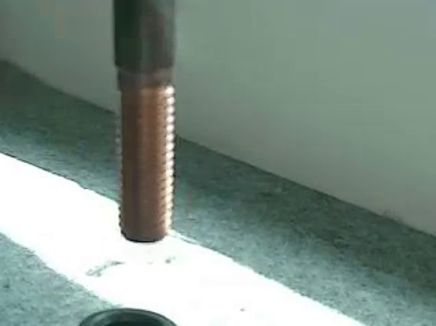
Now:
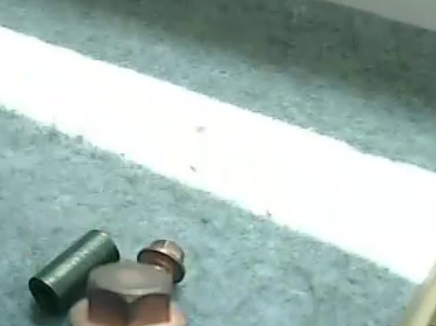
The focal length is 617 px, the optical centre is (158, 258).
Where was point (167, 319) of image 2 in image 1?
moved
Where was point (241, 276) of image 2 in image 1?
out of view
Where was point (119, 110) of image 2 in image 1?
out of view
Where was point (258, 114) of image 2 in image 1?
out of view
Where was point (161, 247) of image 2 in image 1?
out of view
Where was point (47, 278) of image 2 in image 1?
out of view
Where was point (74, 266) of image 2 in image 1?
out of view
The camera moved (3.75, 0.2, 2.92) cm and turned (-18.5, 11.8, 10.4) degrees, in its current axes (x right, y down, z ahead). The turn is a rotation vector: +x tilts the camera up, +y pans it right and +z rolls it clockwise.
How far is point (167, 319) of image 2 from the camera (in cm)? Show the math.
Same point in image 1: it moved, so can't triangulate
Estimated depth ≈ 11.3 cm
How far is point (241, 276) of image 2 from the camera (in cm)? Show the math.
Same point in image 1: out of view, so can't triangulate
Estimated depth ≈ 25.8 cm
